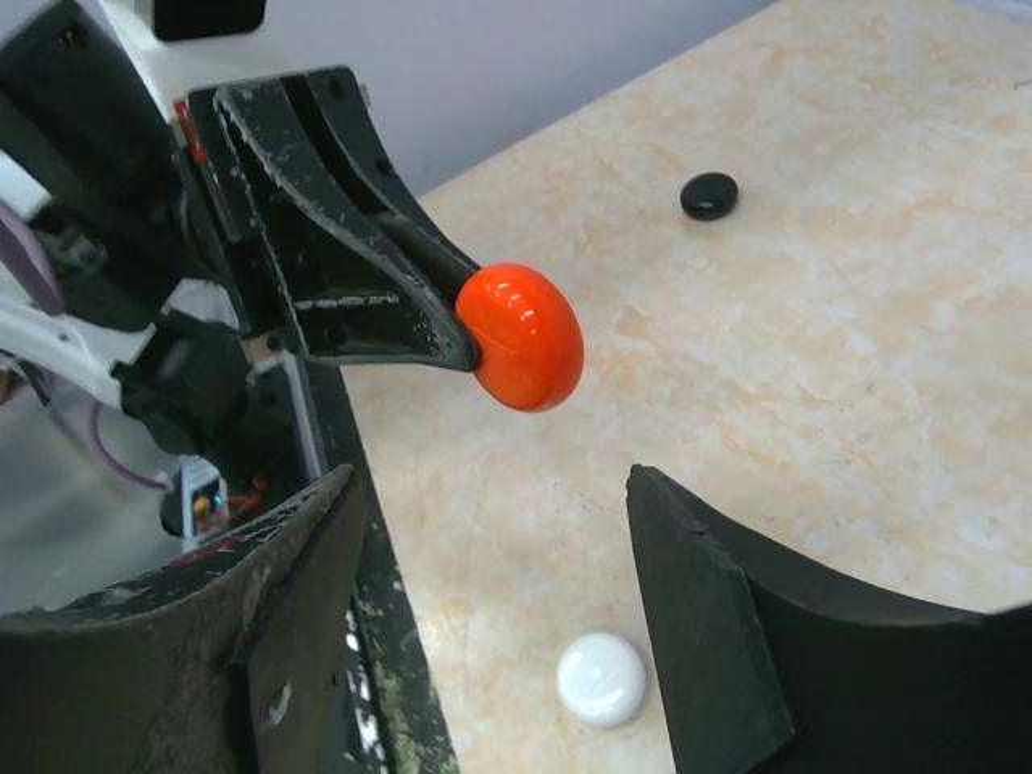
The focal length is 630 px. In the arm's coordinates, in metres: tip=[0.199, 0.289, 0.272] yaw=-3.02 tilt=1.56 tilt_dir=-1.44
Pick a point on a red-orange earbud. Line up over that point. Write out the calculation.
Red-orange earbud: at (524, 326)
Where the gripper would land: (639, 713)
Error right in the picture ≈ 0.005 m (measured in the arm's xy plane; from this camera angle, the point appears left of the landing spot)
Error up in the picture ≈ 0.055 m
Picture right, in the arm's axes = (cos(yaw), sin(yaw)) = (cos(-3.02), sin(-3.02)) = (-0.993, -0.121)
Picture up, in the arm's axes = (-sin(yaw), cos(yaw)) = (0.121, -0.993)
Move = error right × picture right + error up × picture up = 0.005 × (-0.993, -0.121) + 0.055 × (0.121, -0.993) = (0.002, -0.055) m
Goal = tip + move = (0.199, 0.289) + (0.002, -0.055) = (0.201, 0.234) m
Length of the move = √(0.002² + (-0.055)²) = 0.055 m
Already lined up (within 0.02 m)? 0.055 ≥ 0.02, so no
